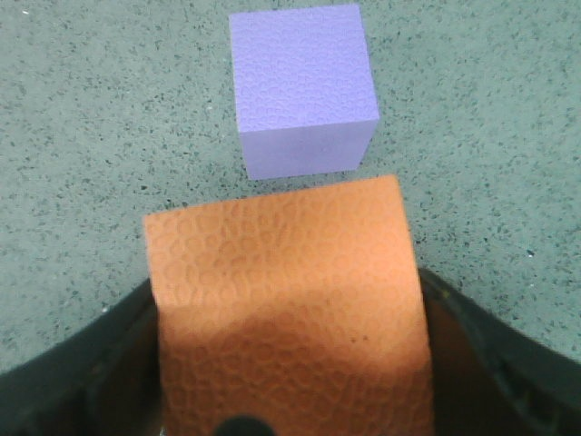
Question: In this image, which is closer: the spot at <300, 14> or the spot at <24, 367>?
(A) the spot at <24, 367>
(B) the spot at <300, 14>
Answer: A

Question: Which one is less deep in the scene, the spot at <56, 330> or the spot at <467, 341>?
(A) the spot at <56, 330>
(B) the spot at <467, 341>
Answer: B

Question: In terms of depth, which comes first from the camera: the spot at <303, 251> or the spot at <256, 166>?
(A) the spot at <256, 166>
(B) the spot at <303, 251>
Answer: B

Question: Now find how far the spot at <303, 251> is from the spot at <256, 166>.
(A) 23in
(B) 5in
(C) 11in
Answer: B

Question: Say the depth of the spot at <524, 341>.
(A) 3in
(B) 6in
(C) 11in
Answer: A

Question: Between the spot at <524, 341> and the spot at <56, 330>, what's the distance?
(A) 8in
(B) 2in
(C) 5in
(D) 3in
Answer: A

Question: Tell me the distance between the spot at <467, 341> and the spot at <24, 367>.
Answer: 3in

